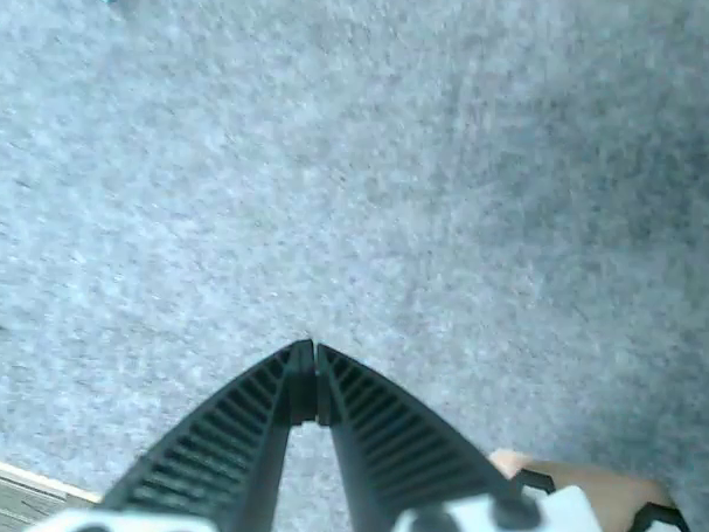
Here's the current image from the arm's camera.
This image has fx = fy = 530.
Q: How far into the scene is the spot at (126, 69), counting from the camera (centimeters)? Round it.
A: Roughly 26 cm from the viewpoint.
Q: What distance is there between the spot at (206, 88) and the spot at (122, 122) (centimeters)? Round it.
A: I'd say 5 cm.
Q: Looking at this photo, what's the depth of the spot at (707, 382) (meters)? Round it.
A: 0.23 m.
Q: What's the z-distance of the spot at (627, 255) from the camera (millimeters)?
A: Roughly 226 mm from the viewpoint.
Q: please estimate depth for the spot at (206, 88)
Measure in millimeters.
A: Depth: 255 mm.
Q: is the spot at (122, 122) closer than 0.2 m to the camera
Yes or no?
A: no
